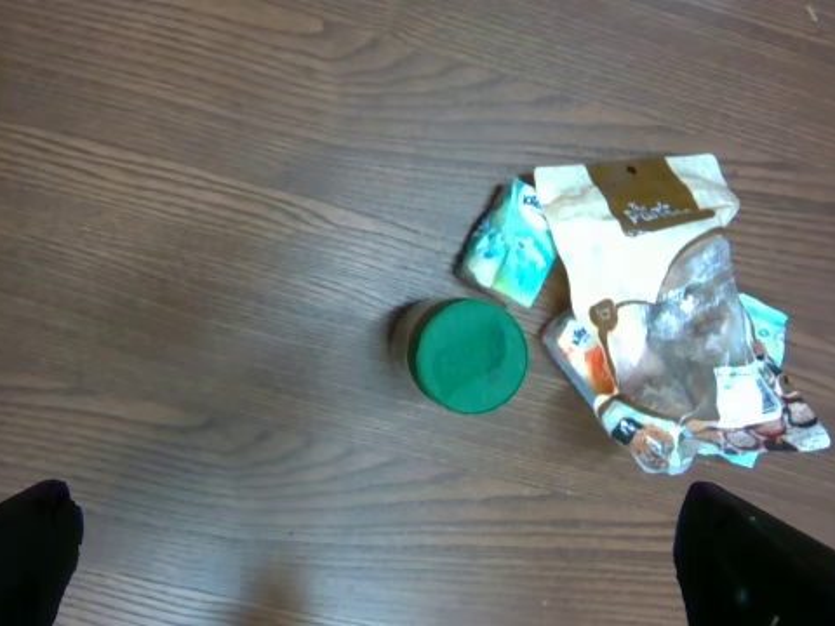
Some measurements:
Given the gripper's current pointing direction, how far ahead of the fingertips is the white label near (747,402)?
(A) 0.226 m
(B) 0.089 m
(C) 0.056 m
(D) 0.142 m
A

With a tolerance of 0.05 m, is the gripper pointed at the green-lidded can?
(A) No
(B) Yes
A

Tool tip moves 0.13 m along its heading. Still short of the green-lidded can afterwards?
(A) No
(B) Yes
B

What side-to-side motion aligns the claw with the white label near (747,402)?
(A) 0.252 m left
(B) 0.252 m right
B

